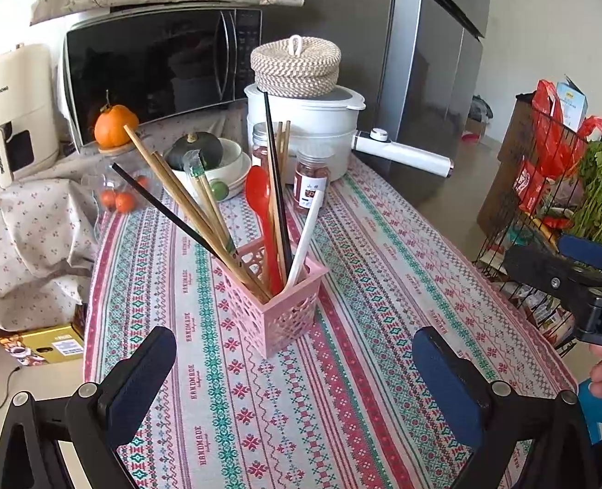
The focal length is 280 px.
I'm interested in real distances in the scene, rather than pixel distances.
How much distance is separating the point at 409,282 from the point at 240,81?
1.953ft

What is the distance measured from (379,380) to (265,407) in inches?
4.98

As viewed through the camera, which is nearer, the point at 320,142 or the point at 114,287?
the point at 114,287

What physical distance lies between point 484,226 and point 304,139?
3.444 ft

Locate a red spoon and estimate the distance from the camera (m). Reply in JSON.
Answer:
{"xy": [261, 204], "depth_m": 0.277}

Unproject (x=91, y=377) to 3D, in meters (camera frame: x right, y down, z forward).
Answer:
(-0.242, 0.154, 0.233)

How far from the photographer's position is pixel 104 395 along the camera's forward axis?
5.9 centimetres

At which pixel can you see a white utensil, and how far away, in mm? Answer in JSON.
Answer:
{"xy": [304, 236], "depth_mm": 265}

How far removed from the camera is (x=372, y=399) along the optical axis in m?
0.260

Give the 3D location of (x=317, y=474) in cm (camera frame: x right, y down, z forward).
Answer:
(1.7, 21.2, 19.6)

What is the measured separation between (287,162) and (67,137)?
55.3 centimetres

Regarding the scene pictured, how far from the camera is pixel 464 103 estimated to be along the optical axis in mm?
1041

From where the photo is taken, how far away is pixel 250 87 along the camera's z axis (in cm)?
50.9

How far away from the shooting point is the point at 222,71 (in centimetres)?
56.2

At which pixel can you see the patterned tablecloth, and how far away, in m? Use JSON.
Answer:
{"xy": [350, 397], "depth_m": 0.261}

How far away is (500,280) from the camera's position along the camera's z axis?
19.15 inches

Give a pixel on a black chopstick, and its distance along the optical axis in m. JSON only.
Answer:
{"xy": [157, 204], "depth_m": 0.190}

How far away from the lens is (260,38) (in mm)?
561

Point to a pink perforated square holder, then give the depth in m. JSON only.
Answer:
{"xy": [277, 305], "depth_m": 0.229}

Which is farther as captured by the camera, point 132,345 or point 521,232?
point 521,232

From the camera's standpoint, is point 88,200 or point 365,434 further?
point 88,200

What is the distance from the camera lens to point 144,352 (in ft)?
0.267
